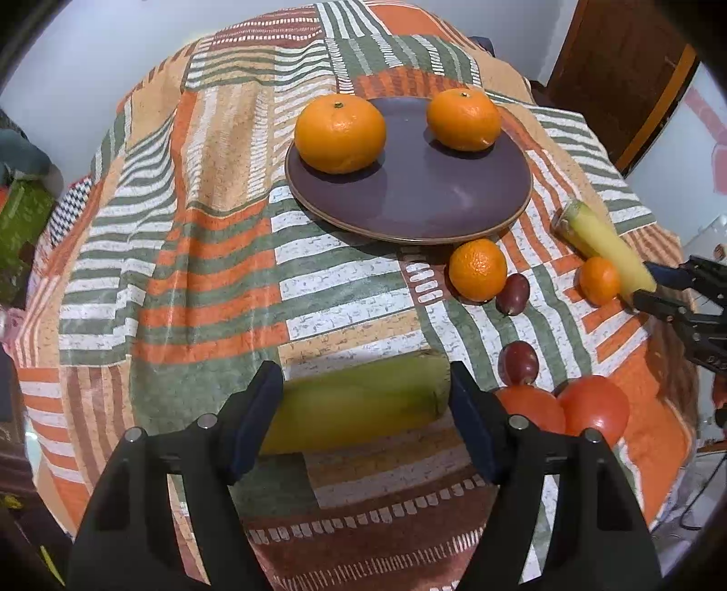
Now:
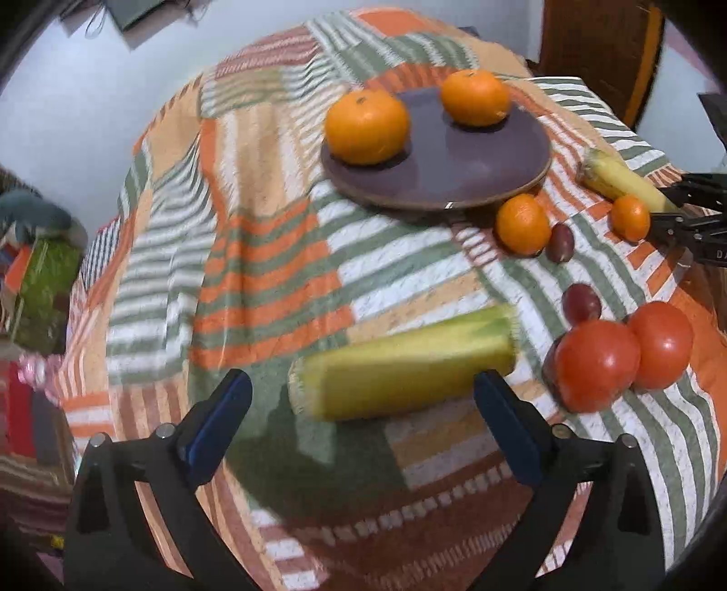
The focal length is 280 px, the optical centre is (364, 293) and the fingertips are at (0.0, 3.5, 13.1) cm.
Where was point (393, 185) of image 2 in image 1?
[351, 204]
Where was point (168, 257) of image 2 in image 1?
[126, 236]
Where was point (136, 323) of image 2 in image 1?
[87, 303]
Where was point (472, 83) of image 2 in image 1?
[462, 106]
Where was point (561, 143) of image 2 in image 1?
[543, 184]
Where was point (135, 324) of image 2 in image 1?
[86, 304]
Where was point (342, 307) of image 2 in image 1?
[278, 324]
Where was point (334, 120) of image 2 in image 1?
[307, 121]
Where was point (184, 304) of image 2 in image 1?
[133, 294]
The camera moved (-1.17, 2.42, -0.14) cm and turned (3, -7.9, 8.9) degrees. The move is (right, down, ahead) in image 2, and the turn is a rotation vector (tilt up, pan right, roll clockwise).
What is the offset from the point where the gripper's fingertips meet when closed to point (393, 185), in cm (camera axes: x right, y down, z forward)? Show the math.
Same point in image 1: (351, 204)
Lens distortion: too large to triangulate
Depth by eye ≈ 18.8 cm
Right of the camera ≈ 2.0 cm
Down from the camera ≈ -7.7 cm
Offset = (right, down, depth) - fingertips = (2.0, -7.7, 18.8) - (0.0, 3.5, 13.1) = (2.0, -11.2, 5.7) cm
Would the fingertips close on that exact spot? no
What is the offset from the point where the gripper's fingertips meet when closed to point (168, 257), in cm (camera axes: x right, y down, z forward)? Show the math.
Same point in image 1: (126, 236)
Lens distortion: noticeable, but triangulation still works here
With the camera's turn undone = (126, 236) rotated by (-3, 7.9, -8.9) degrees = (183, 287)
Disparity in y = 287 - 257 = 30 px
Pixels from centre = 287 - 293 = -6 px
Depth = (focal length * move down - pixels from centre * move ahead) / disparity = (280 * 2.42 - (-6) * (-0.14)) / 30 = (677.6 - 0.84) / 30 = 676.76 / 30 = 22.6 cm
Right of the camera ≈ -19.5 cm
Down from the camera ≈ -3.6 cm
Offset = (right, down, depth) - fingertips = (-19.5, -3.6, 22.6) - (0.0, 3.5, 13.1) = (-19.5, -7.1, 9.5) cm
Would the fingertips close on that exact spot? no
